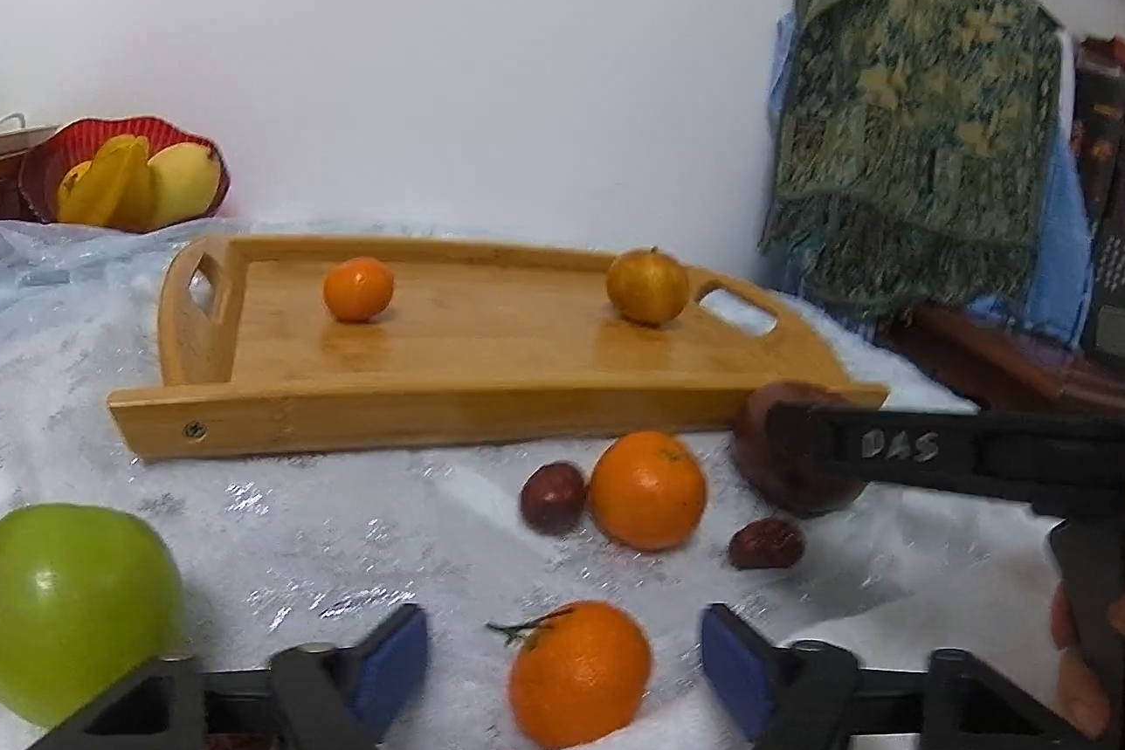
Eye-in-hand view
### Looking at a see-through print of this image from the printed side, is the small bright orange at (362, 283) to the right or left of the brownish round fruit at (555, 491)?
Left

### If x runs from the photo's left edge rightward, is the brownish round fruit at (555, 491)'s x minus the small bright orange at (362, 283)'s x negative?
No

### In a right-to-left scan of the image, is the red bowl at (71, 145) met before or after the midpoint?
After

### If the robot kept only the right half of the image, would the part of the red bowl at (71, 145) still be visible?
No

